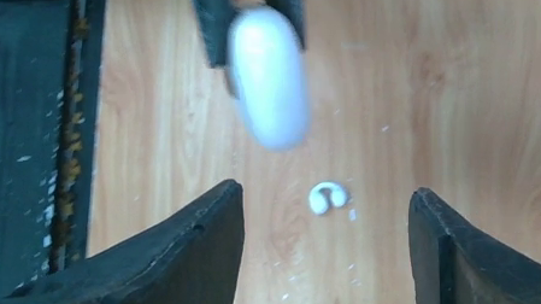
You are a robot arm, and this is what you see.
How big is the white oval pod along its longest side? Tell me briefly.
Around 49 mm long.
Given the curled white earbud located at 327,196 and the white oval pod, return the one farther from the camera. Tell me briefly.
The curled white earbud, it's more distant.
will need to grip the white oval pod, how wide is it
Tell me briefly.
The white oval pod: about 24 mm.
